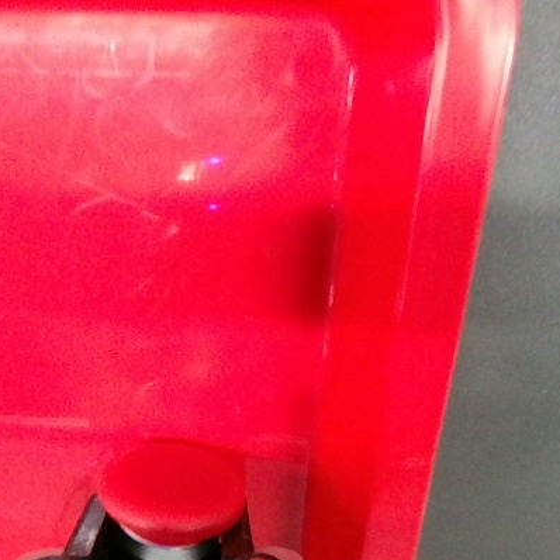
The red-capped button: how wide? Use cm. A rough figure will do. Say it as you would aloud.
four centimetres
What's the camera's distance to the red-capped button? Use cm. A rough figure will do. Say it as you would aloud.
fourteen centimetres
